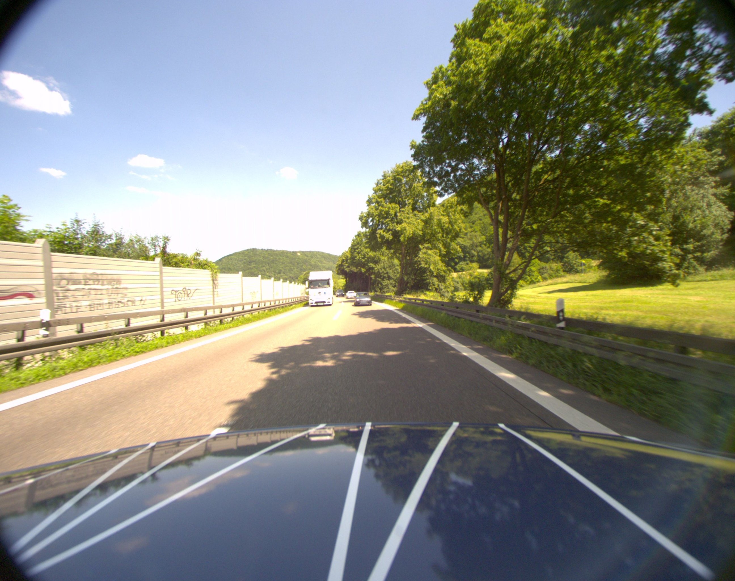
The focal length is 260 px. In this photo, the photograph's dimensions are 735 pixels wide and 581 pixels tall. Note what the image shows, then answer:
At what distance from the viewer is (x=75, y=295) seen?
7.85 m

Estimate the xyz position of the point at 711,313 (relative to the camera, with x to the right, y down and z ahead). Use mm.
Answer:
(15568, 910, 11722)

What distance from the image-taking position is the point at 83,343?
6.52 m

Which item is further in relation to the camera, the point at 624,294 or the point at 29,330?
the point at 624,294

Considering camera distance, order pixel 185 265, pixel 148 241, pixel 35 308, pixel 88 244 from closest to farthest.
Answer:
pixel 35 308
pixel 88 244
pixel 148 241
pixel 185 265

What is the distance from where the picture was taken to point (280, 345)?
27.7 ft

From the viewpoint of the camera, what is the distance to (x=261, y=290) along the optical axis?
76.0 ft

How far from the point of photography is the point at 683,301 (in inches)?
614

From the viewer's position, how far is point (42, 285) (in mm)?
7023

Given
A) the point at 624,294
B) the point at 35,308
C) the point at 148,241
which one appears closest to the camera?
the point at 35,308

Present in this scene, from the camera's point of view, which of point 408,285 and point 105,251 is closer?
point 105,251

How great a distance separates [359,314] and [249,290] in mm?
9434

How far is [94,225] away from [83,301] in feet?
17.4

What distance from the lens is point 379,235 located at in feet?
98.5

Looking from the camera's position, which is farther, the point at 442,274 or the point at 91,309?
the point at 442,274

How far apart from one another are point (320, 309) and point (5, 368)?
19.8 metres

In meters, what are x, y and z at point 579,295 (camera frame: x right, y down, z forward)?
(22.34, 0.22, 27.42)

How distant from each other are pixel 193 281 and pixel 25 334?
814 cm

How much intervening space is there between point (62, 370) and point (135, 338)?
216 cm

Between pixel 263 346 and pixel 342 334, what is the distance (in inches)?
114

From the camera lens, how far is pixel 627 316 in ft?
44.2

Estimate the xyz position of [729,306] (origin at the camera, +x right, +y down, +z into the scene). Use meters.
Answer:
(17.74, 0.64, 12.71)

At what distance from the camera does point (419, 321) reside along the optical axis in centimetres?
1272
